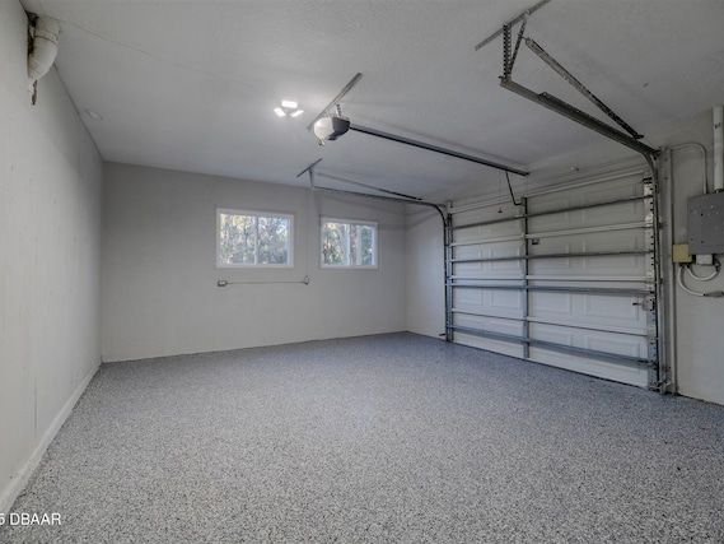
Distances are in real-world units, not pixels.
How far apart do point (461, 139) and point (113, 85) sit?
3097mm

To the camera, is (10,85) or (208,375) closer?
(10,85)

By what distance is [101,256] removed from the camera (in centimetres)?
426

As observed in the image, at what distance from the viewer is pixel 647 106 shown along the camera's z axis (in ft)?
9.37

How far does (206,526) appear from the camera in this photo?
4.92 ft

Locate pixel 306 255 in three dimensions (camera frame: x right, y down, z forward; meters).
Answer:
(-0.92, -0.28, 5.65)

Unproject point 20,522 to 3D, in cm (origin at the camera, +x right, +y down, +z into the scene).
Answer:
(-151, 111, 152)

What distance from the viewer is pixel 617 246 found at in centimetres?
359

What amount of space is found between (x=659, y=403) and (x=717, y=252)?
53.5 inches

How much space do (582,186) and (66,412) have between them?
5358 mm

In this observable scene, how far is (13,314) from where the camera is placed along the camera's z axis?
5.66ft

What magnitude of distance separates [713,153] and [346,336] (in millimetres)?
5014

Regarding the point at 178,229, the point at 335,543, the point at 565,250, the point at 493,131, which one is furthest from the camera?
the point at 178,229

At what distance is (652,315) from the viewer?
3291 mm

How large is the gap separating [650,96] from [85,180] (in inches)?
201

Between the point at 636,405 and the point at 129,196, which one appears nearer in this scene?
the point at 636,405

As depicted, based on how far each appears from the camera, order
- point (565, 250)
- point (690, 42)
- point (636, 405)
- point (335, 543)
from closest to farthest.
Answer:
point (335, 543), point (690, 42), point (636, 405), point (565, 250)

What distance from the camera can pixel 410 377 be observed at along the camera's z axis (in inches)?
146

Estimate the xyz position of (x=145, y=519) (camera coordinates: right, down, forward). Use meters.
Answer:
(-0.98, 1.11, 1.55)

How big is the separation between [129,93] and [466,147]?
10.5 feet

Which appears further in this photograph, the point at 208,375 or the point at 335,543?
the point at 208,375

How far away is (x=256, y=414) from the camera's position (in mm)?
2725

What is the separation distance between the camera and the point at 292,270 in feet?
18.1
